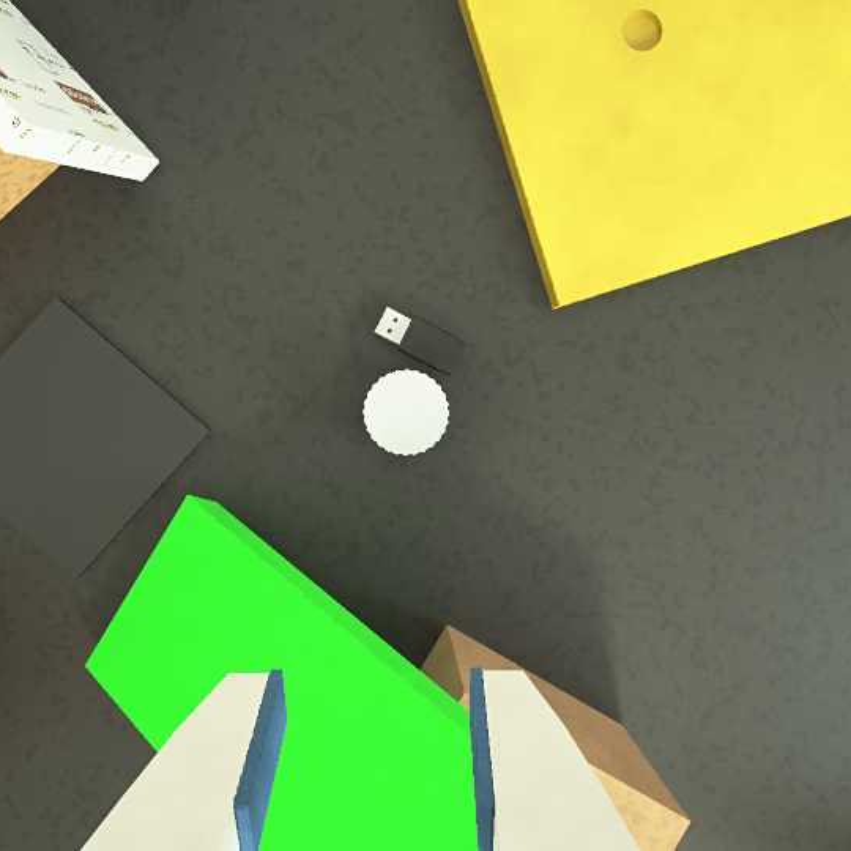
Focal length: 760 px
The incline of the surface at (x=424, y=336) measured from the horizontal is 0°.
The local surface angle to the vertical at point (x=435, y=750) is 56°.
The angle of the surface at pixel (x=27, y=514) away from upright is 90°.
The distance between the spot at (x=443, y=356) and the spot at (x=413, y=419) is 3.4 cm.
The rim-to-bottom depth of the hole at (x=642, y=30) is 0.5 cm.
